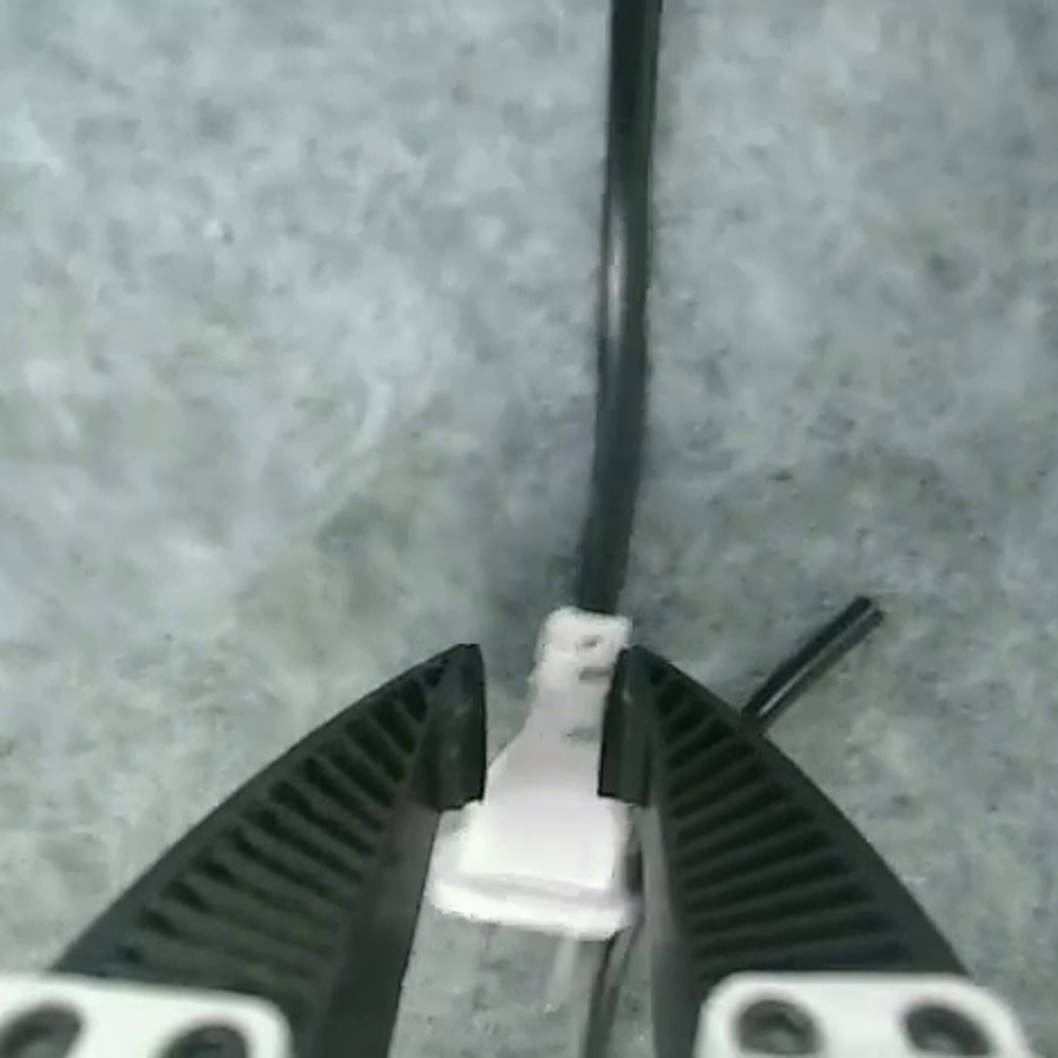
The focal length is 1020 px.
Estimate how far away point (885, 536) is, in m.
0.134
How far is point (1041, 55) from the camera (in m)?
0.121
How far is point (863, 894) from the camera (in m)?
0.087
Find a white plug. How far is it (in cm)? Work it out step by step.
Position in the image: (534, 861)
Edges: (527, 928), (585, 613)
Span in the image = √((585 - 527)² + (928 - 613)²) = 320 px
Physical span ≈ 4.1 cm
Distance = focal length · physical span / span in the image = 1020 · 4.1 / 320 = 13.1 cm
